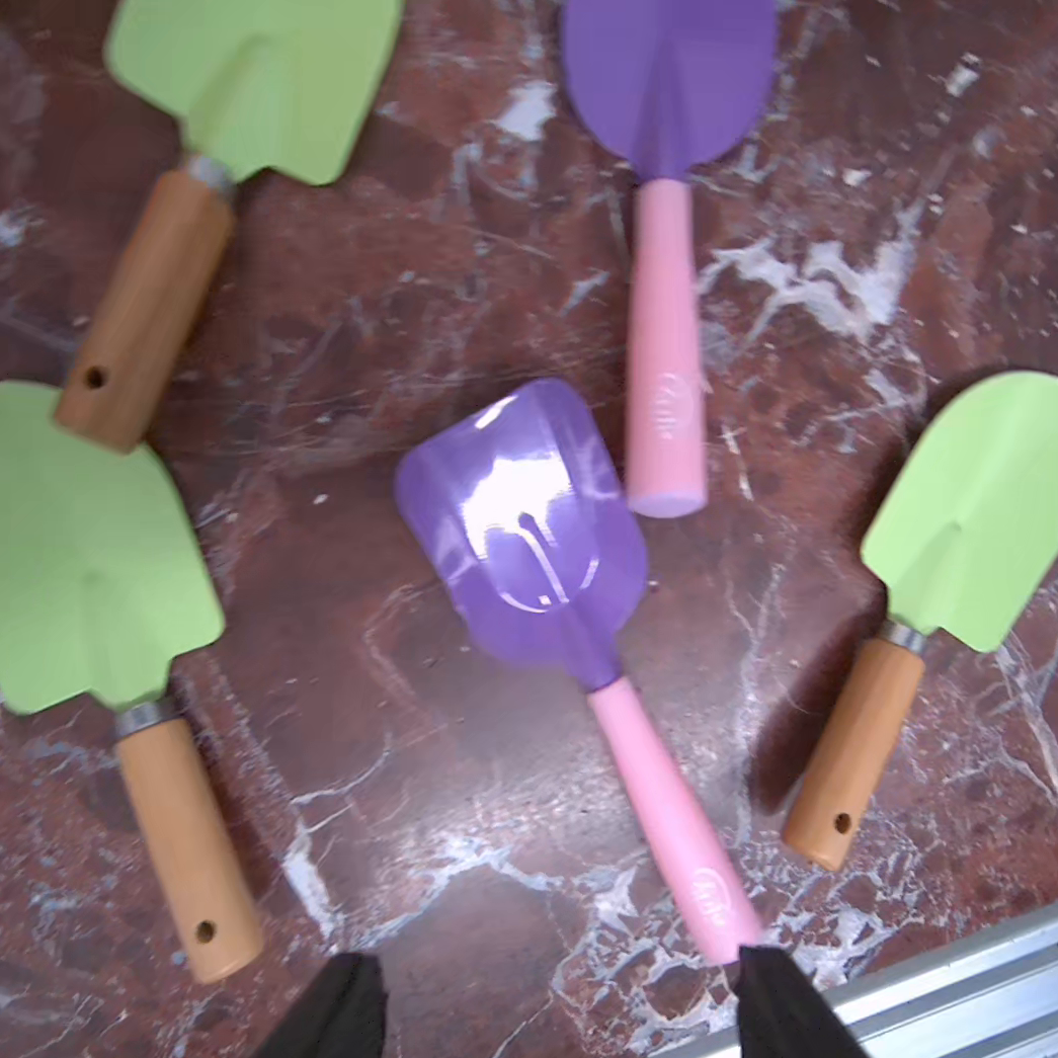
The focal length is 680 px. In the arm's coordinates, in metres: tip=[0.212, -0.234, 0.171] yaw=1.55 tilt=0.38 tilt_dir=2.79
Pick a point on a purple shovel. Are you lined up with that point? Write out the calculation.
Purple shovel: pixel (510, 491)
Where the gripper would land: (501, 693)
Gap right in the image ≈ 0.004 m
Gap up in the image ≈ 0.070 m
Image right, in the arm's axes = (cos(yaw), sin(yaw)) = (cos(1.55), sin(1.55)) = (0.021, 1.000)
Image up, in the arm's axes = (-sin(yaw), cos(yaw)) = (-1.000, 0.021)
Move = gap right × image right + gap up × image up = 0.004 × (0.021, 1.000) + 0.070 × (-1.000, 0.021) = (-0.070, 0.005) m
New position = tip + move = (0.212, -0.234) + (-0.070, 0.005) = (0.142, -0.229) m
Distance to move = √((-0.070)² + 0.005²) = 0.070 m
Lined up (within 0.02 m)? 0.070 ≥ 0.02, so no
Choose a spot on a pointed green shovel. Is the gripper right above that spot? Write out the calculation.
Pointed green shovel: pixel (976, 516)
Where the gripper would land: (501, 693)
Gap right in the image ≈ 0.185 m
Gap up in the image ≈ 0.062 m
Image right, in the arm's axes = (cos(yaw), sin(yaw)) = (cos(1.55), sin(1.55)) = (0.021, 1.000)
Image up, in the arm's axes = (-sin(yaw), cos(yaw)) = (-1.000, 0.021)
Move = gap right × image right + gap up × image up = 0.185 × (0.021, 1.000) + 0.062 × (-1.000, 0.021) = (-0.058, 0.186) m
New position = tip + move = (0.212, -0.234) + (-0.058, 0.186) = (0.154, -0.048) m
Distance to move = √((-0.058)² + 0.186²) = 0.195 m
Lined up (within 0.02 m)? 0.195 ≥ 0.02, so no
